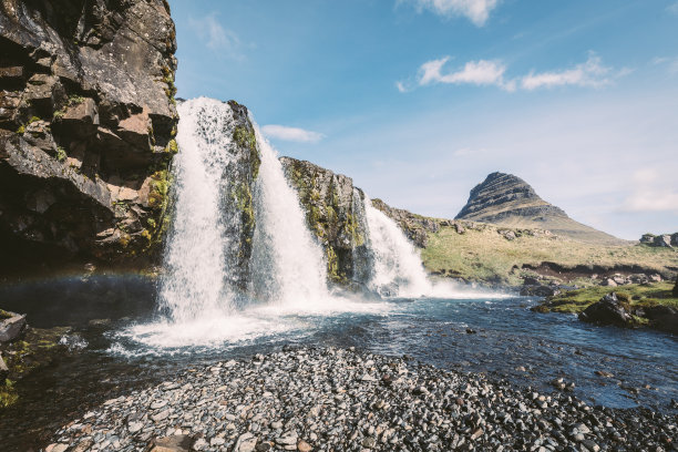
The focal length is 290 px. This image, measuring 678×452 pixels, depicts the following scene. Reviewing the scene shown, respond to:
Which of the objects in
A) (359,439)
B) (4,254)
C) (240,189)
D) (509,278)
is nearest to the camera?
(359,439)

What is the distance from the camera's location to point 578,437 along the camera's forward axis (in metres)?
6.76

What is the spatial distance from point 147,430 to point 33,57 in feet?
47.4

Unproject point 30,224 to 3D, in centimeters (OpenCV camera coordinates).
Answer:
(-1368, -7, 1282)

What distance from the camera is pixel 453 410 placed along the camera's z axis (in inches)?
307

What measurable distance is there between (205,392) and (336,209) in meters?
32.1

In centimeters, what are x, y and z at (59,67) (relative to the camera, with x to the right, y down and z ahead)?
(-1221, -694, 1262)

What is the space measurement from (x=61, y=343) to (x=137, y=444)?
10.5 m

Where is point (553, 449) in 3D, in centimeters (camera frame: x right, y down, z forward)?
(470, 490, 634)

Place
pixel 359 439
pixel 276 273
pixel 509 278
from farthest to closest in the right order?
pixel 509 278
pixel 276 273
pixel 359 439

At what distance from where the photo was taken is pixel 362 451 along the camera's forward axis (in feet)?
20.7

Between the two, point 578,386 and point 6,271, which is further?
point 6,271

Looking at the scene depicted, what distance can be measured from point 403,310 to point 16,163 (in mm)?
27512

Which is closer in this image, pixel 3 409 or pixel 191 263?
pixel 3 409

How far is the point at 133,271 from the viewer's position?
18484mm

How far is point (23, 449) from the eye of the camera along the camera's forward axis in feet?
20.4

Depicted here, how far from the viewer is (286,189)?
1387 inches

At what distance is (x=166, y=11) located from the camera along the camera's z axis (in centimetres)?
1989

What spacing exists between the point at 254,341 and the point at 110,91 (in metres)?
14.9

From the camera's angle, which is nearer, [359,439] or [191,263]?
[359,439]

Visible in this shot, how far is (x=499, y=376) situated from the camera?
10414 millimetres

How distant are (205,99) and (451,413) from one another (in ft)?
90.9

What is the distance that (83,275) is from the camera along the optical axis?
53.9 feet
